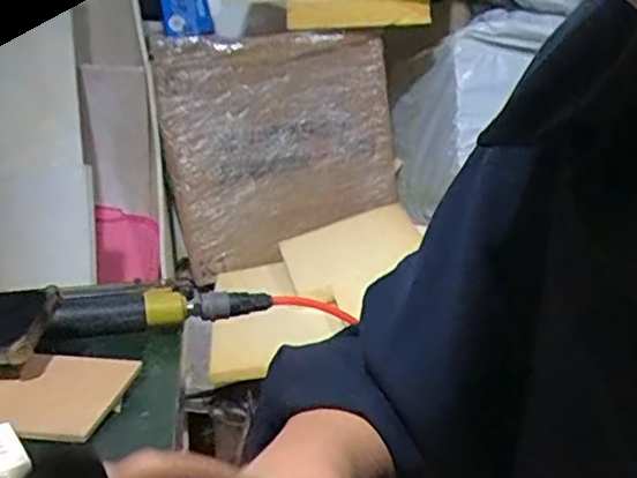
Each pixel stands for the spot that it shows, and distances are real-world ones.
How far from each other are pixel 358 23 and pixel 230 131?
34.5cm

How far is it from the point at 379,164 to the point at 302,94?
27.1 centimetres

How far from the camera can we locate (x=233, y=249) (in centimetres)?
149.1

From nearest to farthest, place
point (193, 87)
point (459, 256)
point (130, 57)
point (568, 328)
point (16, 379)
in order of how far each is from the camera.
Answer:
point (568, 328)
point (459, 256)
point (16, 379)
point (193, 87)
point (130, 57)

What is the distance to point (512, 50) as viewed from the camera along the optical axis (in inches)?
61.38

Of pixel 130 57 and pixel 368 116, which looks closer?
pixel 368 116

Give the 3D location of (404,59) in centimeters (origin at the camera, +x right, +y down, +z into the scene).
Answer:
(20.2, -42.1, 159.1)

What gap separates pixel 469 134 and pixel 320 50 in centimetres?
39.3

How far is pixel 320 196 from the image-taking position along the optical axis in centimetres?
149.6

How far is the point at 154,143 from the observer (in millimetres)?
1403

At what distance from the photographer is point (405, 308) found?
12.44 inches

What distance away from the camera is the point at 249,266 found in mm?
1509

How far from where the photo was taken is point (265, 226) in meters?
1.50

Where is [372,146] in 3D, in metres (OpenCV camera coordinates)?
(0.122, -0.211, 1.538)

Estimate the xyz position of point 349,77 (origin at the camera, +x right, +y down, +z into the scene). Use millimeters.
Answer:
(65, -341, 1434)

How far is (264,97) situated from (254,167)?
0.506ft

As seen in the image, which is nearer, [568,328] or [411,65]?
[568,328]

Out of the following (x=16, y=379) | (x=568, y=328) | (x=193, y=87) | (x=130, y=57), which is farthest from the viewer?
(x=130, y=57)

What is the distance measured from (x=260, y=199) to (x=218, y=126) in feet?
0.61

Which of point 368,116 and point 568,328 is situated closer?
point 568,328

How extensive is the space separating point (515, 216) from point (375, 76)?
1.21 m

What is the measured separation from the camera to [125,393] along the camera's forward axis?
45.0 centimetres

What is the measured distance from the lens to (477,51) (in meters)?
1.50
